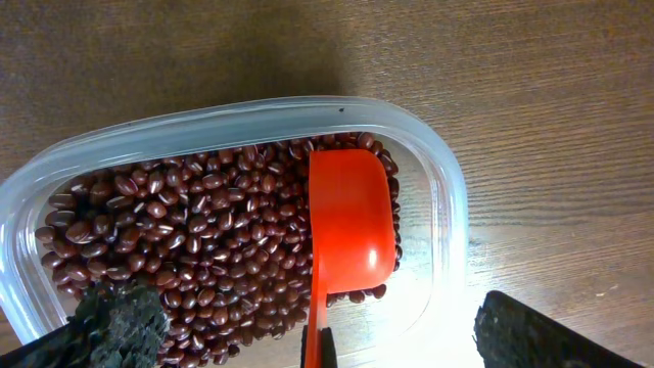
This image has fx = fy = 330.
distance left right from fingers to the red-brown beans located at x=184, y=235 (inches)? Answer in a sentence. For the fingers to line up with the red-brown beans located at x=184, y=235, the hand should shift 2.1 in to the left.
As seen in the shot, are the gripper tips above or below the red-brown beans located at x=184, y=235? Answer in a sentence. In the shot, the gripper tips are below the red-brown beans located at x=184, y=235.
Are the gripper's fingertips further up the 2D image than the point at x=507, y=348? Yes.
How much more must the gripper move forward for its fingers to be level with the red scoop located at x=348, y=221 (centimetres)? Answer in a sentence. Counting only the direction the gripper points, the red scoop located at x=348, y=221 is ahead of the jaw tips by 3.4 cm.
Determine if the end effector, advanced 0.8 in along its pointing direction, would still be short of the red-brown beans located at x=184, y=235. yes
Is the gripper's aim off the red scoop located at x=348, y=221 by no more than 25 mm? yes
